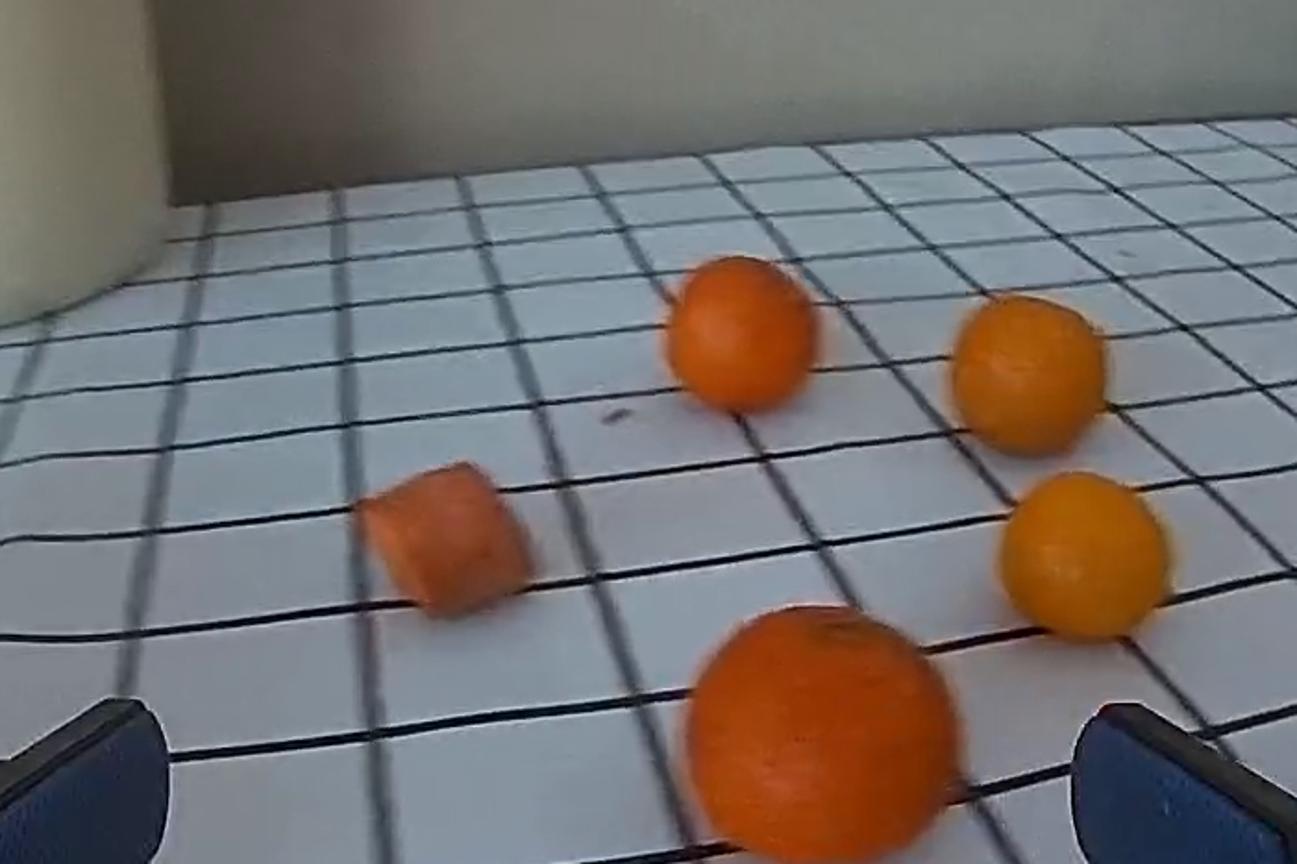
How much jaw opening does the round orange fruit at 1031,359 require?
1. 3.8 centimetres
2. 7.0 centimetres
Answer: 1
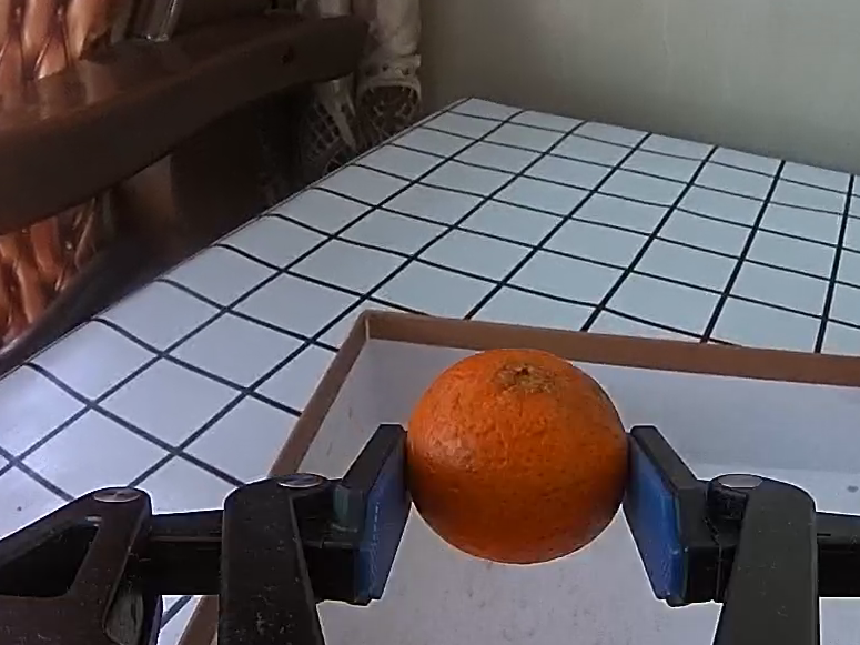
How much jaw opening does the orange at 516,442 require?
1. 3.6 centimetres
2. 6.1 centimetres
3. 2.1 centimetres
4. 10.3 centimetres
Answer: 1
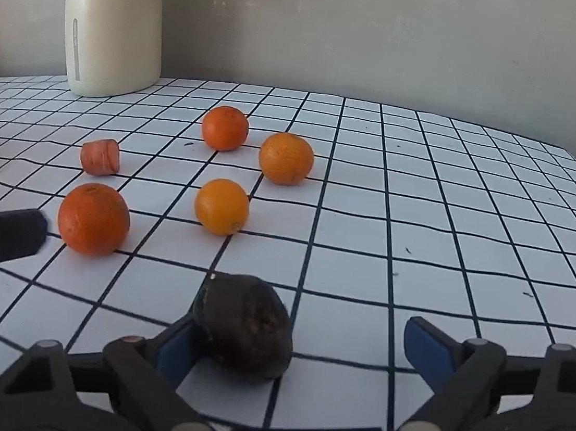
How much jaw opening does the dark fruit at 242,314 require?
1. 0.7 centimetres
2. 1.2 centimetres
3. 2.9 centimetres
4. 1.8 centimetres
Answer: 3
